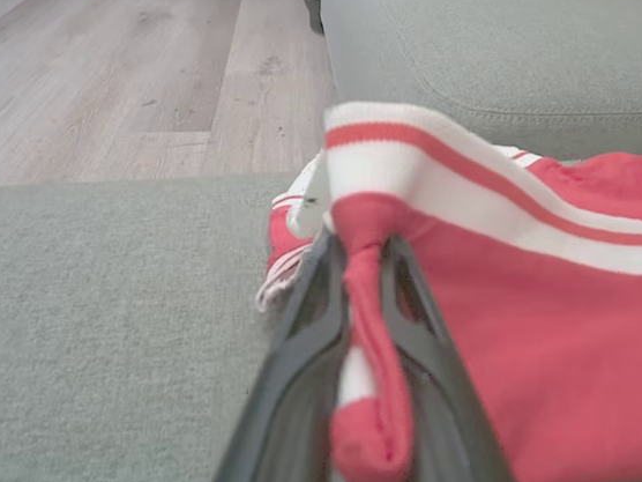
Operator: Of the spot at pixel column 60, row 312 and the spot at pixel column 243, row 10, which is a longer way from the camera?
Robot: The spot at pixel column 243, row 10
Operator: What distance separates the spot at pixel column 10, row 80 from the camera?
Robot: 4.4 feet
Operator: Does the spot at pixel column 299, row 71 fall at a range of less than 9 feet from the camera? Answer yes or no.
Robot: Yes
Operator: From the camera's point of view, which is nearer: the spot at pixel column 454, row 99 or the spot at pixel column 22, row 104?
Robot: The spot at pixel column 454, row 99
